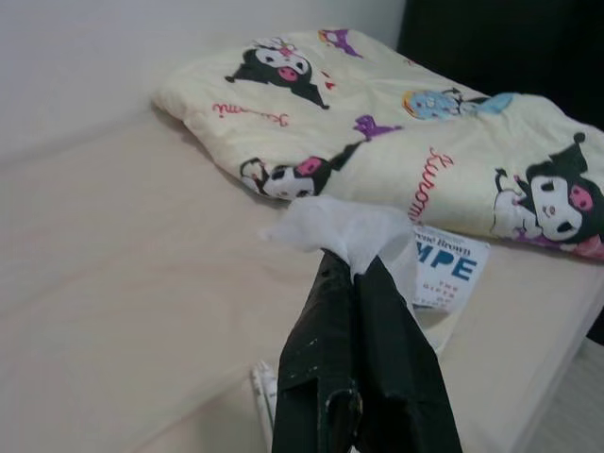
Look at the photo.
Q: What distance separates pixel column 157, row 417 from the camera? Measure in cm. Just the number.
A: 40.5
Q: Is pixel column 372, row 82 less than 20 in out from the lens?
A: No.
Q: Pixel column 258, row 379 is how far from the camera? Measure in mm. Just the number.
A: 441
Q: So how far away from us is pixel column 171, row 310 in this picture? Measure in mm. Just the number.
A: 499
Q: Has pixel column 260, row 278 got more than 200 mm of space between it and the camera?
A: Yes.
